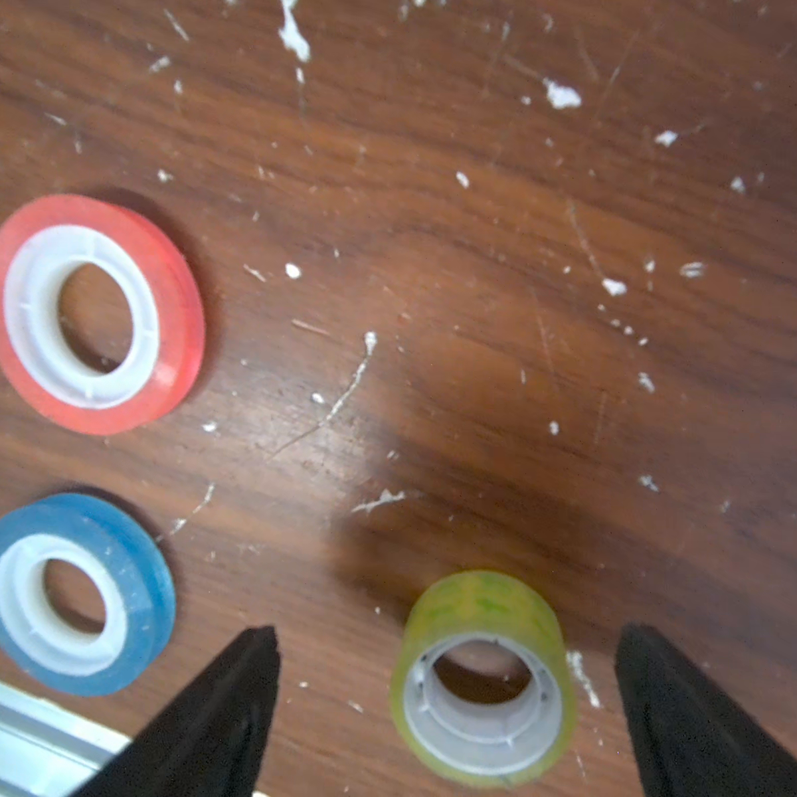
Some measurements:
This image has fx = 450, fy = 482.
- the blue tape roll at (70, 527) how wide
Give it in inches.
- Somewhere near 2.2 inches.
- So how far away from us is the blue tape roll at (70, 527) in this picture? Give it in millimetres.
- Somewhere near 120 millimetres.
